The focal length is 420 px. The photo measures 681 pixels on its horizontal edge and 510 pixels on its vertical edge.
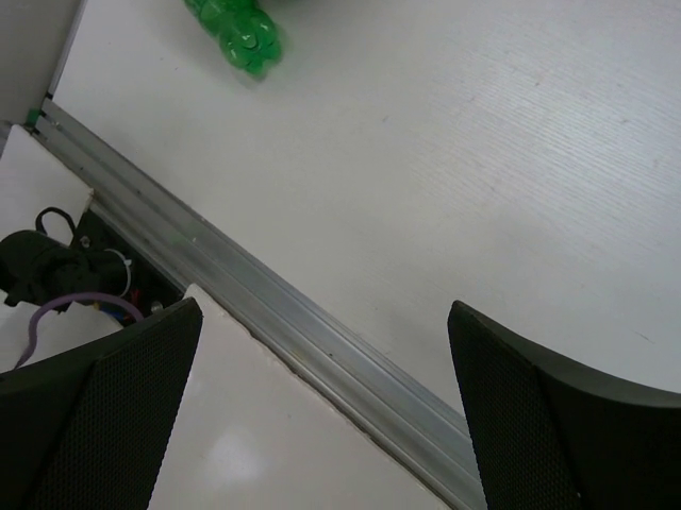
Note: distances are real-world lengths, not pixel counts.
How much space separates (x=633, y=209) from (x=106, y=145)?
1.999 ft

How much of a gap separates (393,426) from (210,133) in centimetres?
38.9

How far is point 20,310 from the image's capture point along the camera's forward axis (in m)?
0.631

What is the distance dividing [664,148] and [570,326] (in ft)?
0.534

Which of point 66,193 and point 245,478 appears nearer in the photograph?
point 245,478

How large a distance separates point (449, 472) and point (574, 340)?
0.584ft

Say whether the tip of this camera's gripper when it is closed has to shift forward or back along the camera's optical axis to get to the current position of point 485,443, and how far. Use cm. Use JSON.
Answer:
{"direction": "back", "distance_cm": 3.9}

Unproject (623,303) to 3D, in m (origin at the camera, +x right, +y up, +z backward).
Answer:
(0.239, -0.036, -0.349)

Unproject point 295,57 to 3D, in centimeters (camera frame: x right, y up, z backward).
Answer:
(-4.9, 21.9, -44.4)

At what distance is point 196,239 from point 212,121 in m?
0.142

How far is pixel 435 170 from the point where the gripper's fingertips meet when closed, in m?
0.287

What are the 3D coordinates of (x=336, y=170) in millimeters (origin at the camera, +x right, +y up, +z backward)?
(-4, 95, -436)

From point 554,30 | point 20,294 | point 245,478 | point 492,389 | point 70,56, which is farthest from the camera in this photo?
point 70,56

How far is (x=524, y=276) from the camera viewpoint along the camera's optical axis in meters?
0.376

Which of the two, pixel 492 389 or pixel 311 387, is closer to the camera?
pixel 492 389

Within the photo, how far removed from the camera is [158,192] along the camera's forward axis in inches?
20.88

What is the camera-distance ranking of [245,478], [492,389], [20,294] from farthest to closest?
[245,478] → [20,294] → [492,389]

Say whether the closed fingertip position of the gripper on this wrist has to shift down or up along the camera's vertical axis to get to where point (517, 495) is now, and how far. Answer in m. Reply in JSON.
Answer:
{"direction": "down", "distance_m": 0.035}

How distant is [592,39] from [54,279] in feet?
1.826

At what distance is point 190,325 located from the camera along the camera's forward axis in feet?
0.463

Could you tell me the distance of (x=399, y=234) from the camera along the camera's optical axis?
416 millimetres

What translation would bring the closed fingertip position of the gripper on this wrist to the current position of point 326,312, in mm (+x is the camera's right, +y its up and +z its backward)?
(-10, -39, -301)

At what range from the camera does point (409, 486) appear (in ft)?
1.394

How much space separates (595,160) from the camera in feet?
1.146

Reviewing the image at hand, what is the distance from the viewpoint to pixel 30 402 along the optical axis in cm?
6.9

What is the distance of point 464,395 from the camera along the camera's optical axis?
0.425ft

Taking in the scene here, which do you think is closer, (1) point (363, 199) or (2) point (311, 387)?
(1) point (363, 199)
